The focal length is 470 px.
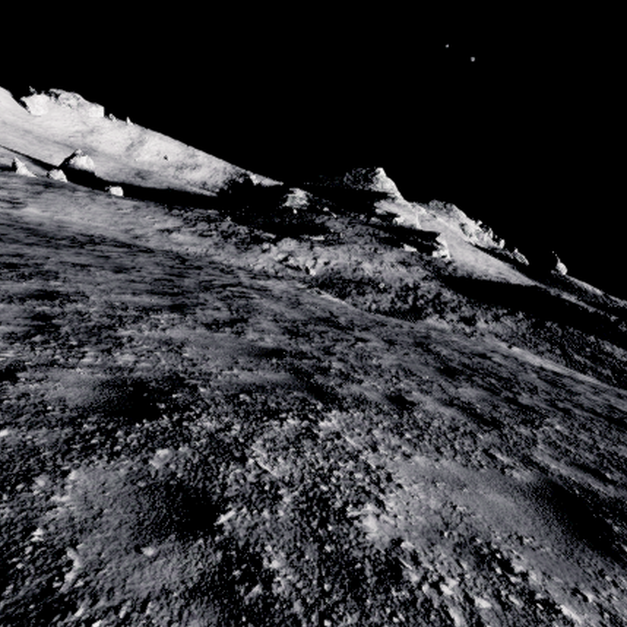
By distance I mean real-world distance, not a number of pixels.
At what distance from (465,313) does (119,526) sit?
29401mm

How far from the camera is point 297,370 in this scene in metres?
5.76

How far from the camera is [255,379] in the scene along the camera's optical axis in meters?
4.79

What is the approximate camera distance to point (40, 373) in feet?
10.9

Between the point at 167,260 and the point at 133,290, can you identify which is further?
the point at 167,260

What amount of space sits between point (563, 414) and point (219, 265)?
18.5 m

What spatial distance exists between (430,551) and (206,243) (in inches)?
1166

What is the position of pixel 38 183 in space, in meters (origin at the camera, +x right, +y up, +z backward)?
(-19.22, 8.96, -33.58)

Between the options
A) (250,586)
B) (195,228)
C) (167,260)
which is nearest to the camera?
(250,586)

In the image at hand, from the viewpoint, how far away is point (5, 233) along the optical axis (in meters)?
13.2

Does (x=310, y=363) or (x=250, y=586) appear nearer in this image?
(x=250, y=586)

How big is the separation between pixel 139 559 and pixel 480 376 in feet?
29.3

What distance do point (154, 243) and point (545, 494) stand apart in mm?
24712

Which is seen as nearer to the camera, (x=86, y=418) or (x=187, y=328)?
(x=86, y=418)

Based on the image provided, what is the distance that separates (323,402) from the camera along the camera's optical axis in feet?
14.5

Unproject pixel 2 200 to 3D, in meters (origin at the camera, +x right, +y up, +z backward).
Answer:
(-15.77, 5.61, -24.23)

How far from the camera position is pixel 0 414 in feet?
7.85

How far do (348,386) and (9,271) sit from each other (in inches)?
233

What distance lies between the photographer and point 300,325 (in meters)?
10.2

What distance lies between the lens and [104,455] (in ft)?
7.06

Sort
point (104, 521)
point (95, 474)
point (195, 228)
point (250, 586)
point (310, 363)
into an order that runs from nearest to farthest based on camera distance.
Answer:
1. point (250, 586)
2. point (104, 521)
3. point (95, 474)
4. point (310, 363)
5. point (195, 228)

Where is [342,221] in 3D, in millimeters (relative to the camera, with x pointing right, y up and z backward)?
(3655, 11250, -59744)

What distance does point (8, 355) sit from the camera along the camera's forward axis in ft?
11.8
